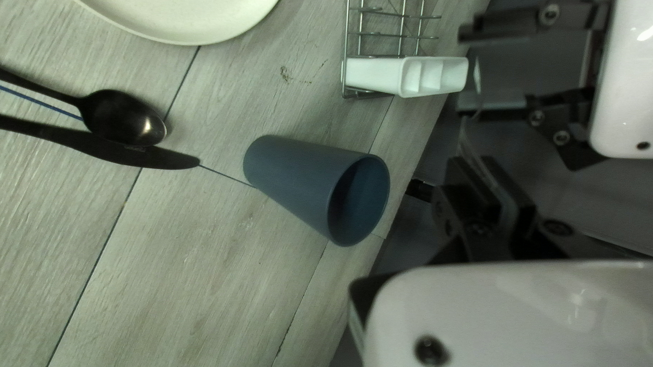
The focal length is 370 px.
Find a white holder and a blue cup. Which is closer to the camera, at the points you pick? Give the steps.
White holder: pixel (408, 76), depth: about 41.0 cm
Blue cup: pixel (299, 176), depth: about 32.2 cm
Compare the depths: 32.2 < 41.0
Closer to the camera: blue cup
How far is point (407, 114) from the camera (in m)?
0.613
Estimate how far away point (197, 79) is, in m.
0.346
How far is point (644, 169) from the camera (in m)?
0.542
